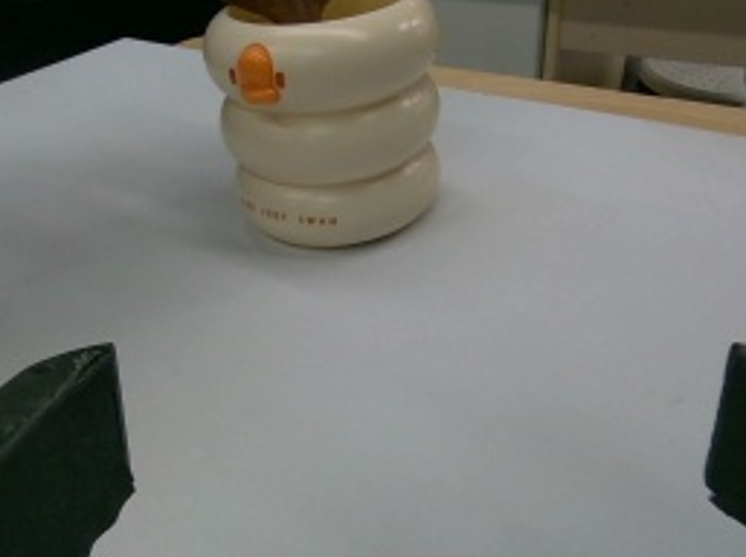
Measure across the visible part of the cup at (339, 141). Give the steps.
True size: about 9.3 cm
Edge pixels: (317, 22), (359, 242)
Apparent size = sqrt((359 - 317)^2 + (242 - 22)^2) = 224 px
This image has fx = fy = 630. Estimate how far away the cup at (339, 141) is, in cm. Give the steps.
Distance from the camera = focal length * true size / apparent size = 630 * 9.3 / 224 = 26.2 cm
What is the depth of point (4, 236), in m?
0.34
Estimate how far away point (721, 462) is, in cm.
8.9
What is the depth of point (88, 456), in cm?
7.7
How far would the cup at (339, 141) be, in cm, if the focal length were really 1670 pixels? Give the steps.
Distance from the camera = focal length * true size / apparent size = 1670 * 9.3 / 224 = 69.3 cm
